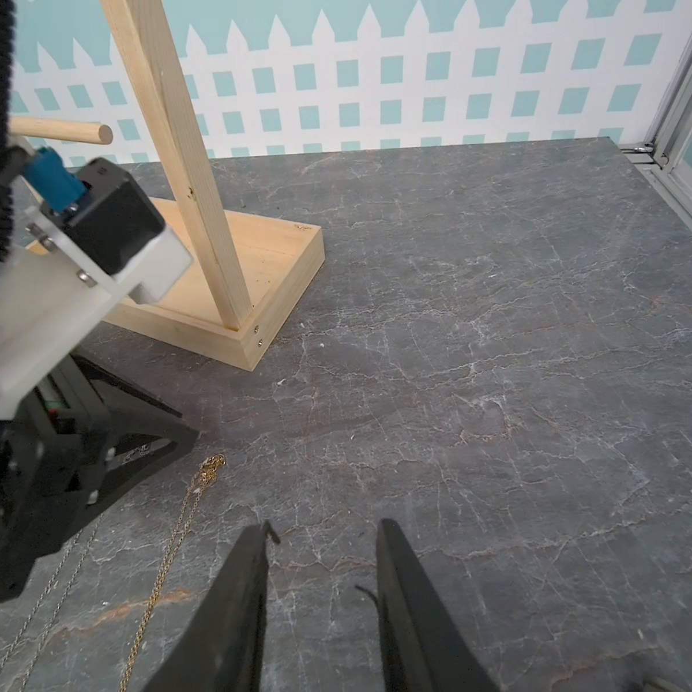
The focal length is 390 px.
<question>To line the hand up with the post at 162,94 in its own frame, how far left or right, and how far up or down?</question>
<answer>8.4 centimeters left; 10.2 centimeters up</answer>
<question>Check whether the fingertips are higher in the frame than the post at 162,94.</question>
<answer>no</answer>
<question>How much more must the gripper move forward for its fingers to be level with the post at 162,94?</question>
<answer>16.8 centimeters</answer>
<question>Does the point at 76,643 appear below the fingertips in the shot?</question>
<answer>yes</answer>
